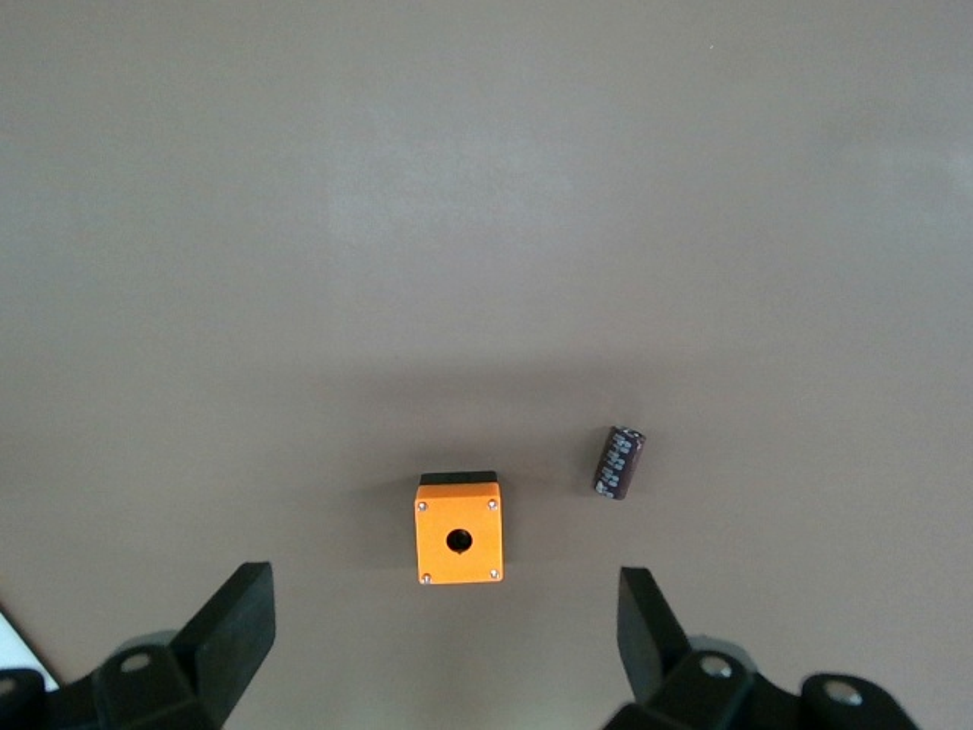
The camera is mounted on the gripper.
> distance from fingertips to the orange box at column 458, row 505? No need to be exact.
Close to 330 mm.
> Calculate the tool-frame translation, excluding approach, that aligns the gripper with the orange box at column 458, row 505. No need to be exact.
The gripper should go 13 mm left and 92 mm down.
